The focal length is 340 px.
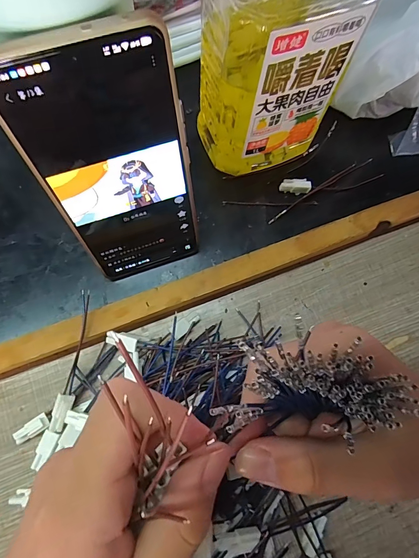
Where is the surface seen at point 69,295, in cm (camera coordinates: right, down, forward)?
(-11.2, 1.3, 26.8)

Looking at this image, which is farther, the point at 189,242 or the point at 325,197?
the point at 325,197

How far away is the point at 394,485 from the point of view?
13.4 centimetres

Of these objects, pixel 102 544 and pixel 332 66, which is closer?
pixel 102 544

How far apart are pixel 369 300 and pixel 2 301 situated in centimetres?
29.4

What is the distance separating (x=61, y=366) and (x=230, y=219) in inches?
7.00

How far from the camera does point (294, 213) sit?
0.964ft

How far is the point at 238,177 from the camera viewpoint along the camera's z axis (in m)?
0.301

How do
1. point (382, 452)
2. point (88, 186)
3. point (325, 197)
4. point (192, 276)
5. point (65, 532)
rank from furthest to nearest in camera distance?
1. point (325, 197)
2. point (192, 276)
3. point (88, 186)
4. point (382, 452)
5. point (65, 532)

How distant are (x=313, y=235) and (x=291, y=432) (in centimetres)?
15.9

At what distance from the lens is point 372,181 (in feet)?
1.015

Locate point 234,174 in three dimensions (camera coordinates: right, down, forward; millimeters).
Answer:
(23, -93, 300)

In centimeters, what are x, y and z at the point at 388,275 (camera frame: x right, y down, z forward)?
(14.9, -0.3, 27.9)

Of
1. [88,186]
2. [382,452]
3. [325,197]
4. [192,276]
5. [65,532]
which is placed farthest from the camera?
[325,197]

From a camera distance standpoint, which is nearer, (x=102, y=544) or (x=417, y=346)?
(x=102, y=544)

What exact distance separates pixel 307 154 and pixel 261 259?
126mm

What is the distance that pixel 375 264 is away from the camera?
0.926ft

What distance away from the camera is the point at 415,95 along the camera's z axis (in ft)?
0.977

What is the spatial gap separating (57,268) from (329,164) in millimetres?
257

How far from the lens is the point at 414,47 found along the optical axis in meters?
0.261

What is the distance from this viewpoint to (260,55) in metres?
0.178

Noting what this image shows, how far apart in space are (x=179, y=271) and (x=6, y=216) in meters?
0.154

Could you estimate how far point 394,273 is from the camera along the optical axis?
281mm
